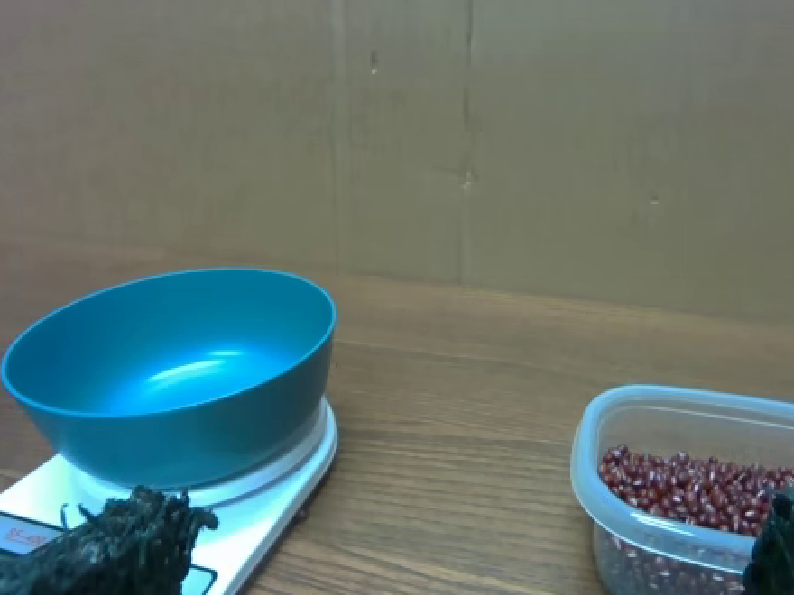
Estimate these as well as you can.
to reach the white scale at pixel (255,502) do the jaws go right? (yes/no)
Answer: No.
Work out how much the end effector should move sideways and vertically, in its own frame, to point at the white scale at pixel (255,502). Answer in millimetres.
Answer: Move the gripper 123 mm left and 155 mm down.
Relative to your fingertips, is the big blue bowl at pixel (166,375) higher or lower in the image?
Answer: The big blue bowl at pixel (166,375) is higher in the image.
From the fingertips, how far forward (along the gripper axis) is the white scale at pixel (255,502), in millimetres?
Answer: 171 mm in the pointing direction.
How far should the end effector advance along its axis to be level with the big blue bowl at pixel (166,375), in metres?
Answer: Approximately 0.261 m.
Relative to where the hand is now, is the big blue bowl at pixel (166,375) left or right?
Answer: Left, I think.
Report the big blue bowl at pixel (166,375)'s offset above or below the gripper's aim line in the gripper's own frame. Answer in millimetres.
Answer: Go 130 mm down.
